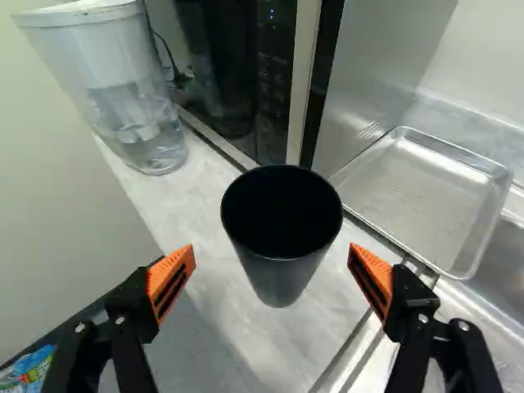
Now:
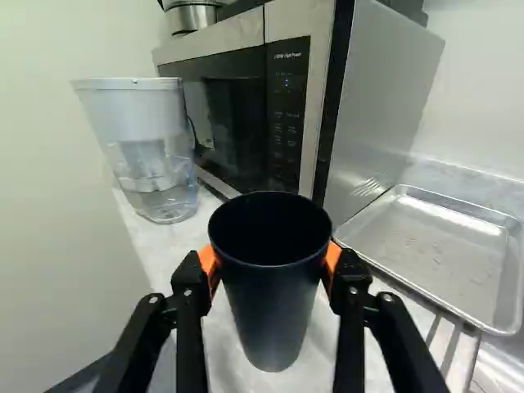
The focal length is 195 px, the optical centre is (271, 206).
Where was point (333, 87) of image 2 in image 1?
[328, 26]
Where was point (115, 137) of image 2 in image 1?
[80, 85]
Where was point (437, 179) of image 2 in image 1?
[440, 122]
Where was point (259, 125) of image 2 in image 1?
[242, 67]
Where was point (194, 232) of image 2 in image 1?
[187, 184]
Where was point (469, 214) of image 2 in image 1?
[462, 162]
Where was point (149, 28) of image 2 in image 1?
out of view
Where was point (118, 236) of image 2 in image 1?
[112, 181]
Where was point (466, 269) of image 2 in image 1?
[442, 218]
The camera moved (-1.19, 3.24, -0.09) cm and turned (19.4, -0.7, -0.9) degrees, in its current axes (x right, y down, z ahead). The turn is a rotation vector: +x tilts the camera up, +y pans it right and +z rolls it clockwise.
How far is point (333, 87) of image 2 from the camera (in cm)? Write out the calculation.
Same point in image 1: (328, 26)
Lens distortion: too large to triangulate
Depth ~ 18.4 cm
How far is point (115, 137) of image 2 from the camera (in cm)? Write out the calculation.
Same point in image 1: (80, 85)
Lens distortion: too large to triangulate
Depth ~ 31.5 cm
